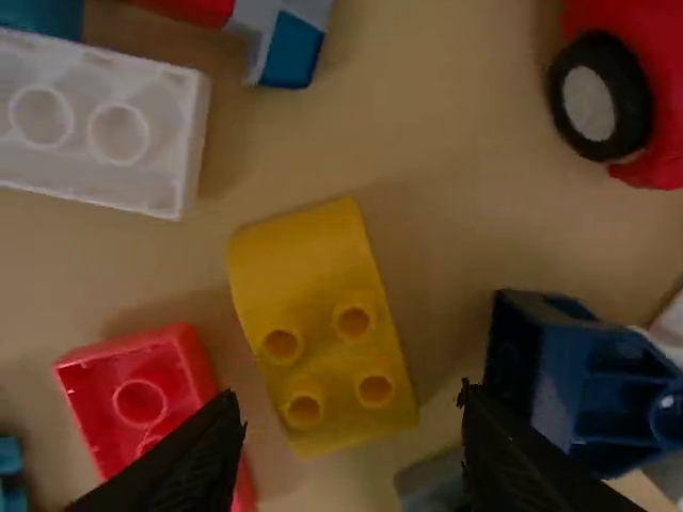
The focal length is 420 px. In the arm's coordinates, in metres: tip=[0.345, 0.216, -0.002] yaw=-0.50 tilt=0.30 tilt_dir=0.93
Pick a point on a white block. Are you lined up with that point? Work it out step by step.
White block: at (97, 122)
Spot straight below the gripper: (352, 403)
Offset right in the image ≈ -0.055 m
Offset up in the image ≈ 0.065 m
Image right, in the arm's axes = (cos(yaw), sin(yaw)) = (cos(-0.50), sin(-0.50)) = (0.878, -0.479)
Image up, in the arm's axes = (-sin(yaw), cos(yaw)) = (0.479, 0.878)
Move = offset right × image right + offset up × image up = -0.055 × (0.878, -0.479) + 0.065 × (0.479, 0.878) = (-0.017, 0.083) m
Target = tip + move = (0.345, 0.216) + (-0.017, 0.083) = (0.328, 0.299) m
Distance to move = √((-0.017)² + 0.083²) = 0.085 m
Lined up (within 0.02 m)? 0.085 ≥ 0.02, so no
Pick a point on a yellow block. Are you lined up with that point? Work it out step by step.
Yellow block: at (321, 321)
Spot straight below the gripper: (352, 403)
Offset right in the image ≈ -0.007 m
Offset up in the image ≈ 0.020 m
Image right, in the arm's axes = (cos(yaw), sin(yaw)) = (cos(-0.50), sin(-0.50)) = (0.878, -0.479)
Image up, in the arm's axes = (-sin(yaw), cos(yaw)) = (0.479, 0.878)
Move = offset right × image right + offset up × image up = -0.007 × (0.878, -0.479) + 0.020 × (0.479, 0.878) = (0.003, 0.021) m
Target = tip + move = (0.345, 0.216) + (0.003, 0.021) = (0.348, 0.237) m
Distance to move = √(0.003² + 0.021²) = 0.021 m
Lined up (within 0.02 m)? 0.021 ≥ 0.02, so no
